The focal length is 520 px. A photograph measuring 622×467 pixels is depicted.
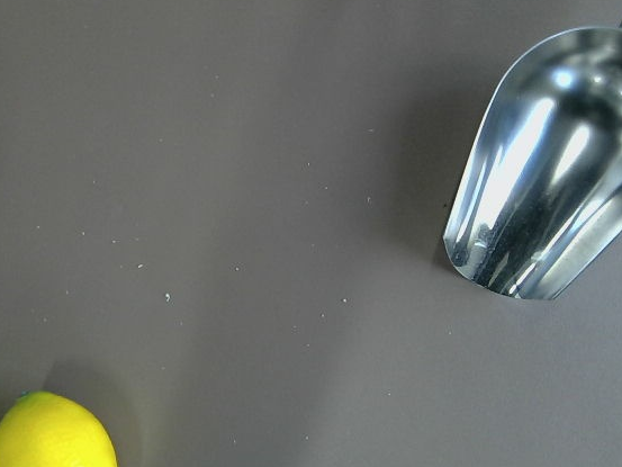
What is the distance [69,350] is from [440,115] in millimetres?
282

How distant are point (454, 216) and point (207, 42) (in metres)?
0.193

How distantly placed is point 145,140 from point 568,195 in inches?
10.14

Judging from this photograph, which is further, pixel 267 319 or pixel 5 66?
pixel 5 66

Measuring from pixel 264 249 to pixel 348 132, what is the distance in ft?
0.293

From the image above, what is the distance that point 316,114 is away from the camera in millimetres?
325

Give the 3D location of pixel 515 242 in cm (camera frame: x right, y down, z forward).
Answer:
(11.4, 0.5, 28.9)

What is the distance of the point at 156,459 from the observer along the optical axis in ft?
1.087

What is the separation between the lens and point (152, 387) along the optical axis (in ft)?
1.095

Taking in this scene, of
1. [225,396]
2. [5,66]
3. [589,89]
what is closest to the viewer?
[589,89]

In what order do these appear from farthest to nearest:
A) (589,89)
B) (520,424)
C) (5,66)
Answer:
(5,66), (520,424), (589,89)

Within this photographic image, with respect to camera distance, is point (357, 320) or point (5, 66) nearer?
point (357, 320)

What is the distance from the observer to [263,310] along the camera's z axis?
0.325m

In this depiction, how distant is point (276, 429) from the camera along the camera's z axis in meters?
0.321

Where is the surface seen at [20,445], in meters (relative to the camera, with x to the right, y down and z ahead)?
(-0.159, 0.116, 0.285)

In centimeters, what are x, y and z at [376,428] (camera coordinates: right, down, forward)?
(3.9, 11.7, 31.3)

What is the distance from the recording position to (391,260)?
12.41 inches

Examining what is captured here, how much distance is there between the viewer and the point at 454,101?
31.4 centimetres

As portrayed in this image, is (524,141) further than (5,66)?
No

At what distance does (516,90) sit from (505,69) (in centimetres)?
4.4

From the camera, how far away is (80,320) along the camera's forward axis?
34.2 centimetres

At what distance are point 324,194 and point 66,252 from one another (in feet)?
0.578

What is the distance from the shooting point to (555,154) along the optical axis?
285 mm
